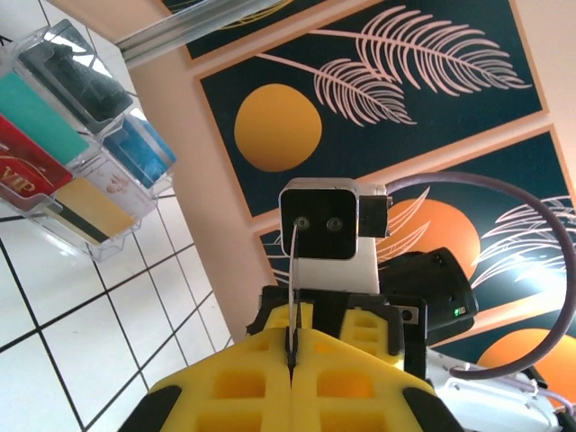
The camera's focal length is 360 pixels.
Q1. Give the distance from the end effector fingertips to the red card at [24, 171].
A: 33 cm
B: 59 cm
A1. A

